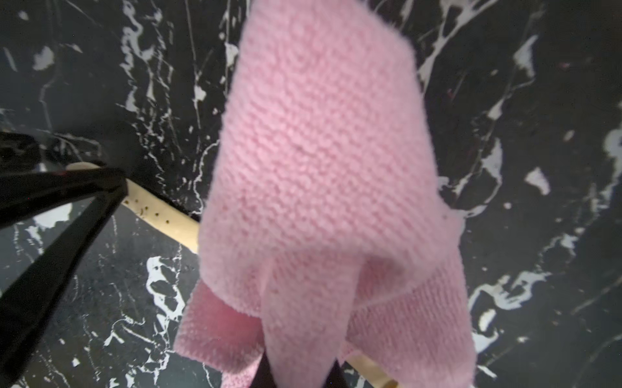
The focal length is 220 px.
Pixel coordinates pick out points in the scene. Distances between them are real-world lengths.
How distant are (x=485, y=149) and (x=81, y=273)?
0.235 metres

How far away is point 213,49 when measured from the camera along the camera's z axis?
0.092m

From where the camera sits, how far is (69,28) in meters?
0.100

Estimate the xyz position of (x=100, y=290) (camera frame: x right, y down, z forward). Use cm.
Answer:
(-13.4, 5.8, 14.4)

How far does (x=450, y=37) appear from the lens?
0.255ft

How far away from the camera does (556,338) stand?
4.05 inches

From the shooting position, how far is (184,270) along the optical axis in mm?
127

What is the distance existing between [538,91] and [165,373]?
0.255 metres

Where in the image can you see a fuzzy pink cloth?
(319, 151)

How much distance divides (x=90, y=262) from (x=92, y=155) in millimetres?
68

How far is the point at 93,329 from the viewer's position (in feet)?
0.519

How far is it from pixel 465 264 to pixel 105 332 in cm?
23.3

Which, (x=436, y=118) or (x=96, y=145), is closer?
(x=436, y=118)

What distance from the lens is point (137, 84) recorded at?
0.102m

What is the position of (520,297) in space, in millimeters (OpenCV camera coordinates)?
(100, 43, 100)

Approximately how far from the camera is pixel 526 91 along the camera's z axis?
0.079 m

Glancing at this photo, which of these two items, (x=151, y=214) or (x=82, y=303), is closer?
(x=151, y=214)

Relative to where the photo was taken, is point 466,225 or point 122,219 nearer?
point 466,225
